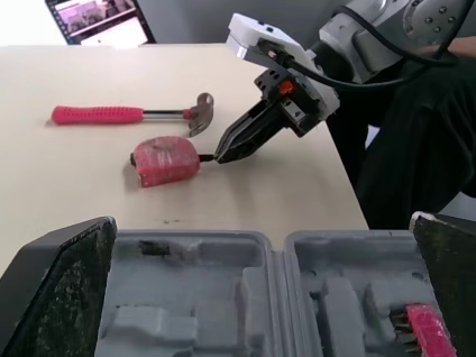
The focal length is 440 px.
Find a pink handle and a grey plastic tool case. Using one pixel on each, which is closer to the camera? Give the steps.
Pink handle: at (64, 115), depth ≈ 50.7 cm
Grey plastic tool case: at (241, 346), depth ≈ 24.6 cm
Comparison: 24.6 < 50.7
Closer to the camera: grey plastic tool case
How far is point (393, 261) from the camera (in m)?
0.289
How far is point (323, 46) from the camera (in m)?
0.381
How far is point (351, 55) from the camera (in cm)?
37.4
